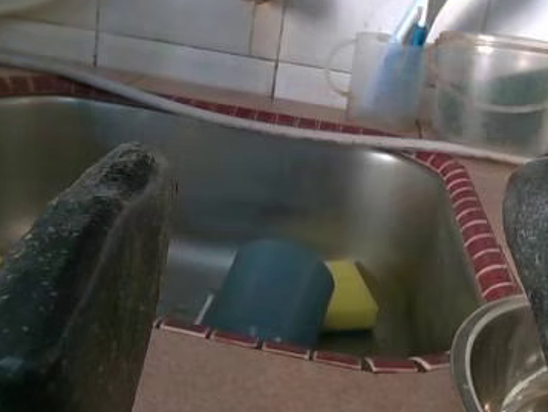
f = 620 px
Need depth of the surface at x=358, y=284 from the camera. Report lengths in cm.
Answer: 53.2 centimeters
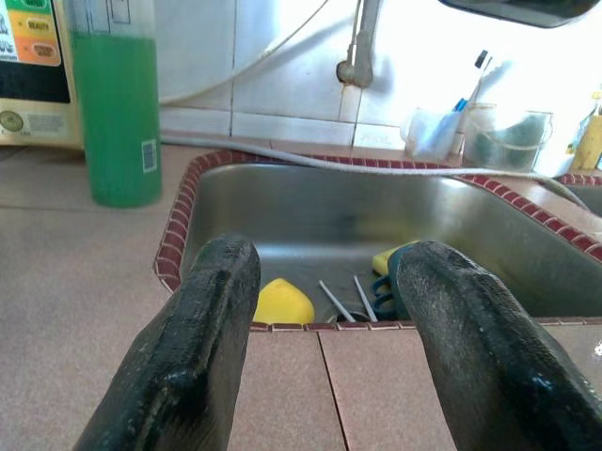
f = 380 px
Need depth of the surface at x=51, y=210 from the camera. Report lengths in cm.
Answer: 29.8 centimeters
